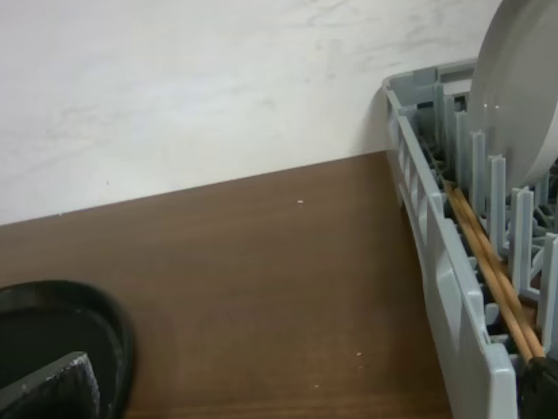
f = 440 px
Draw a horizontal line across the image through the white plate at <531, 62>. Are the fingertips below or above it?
The fingertips appear below the white plate at <531, 62> in the image.
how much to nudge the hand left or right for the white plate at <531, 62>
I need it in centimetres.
Close to 19.6 cm to the right.
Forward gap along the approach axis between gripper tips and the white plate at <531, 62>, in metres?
Approximately 0.326 m.
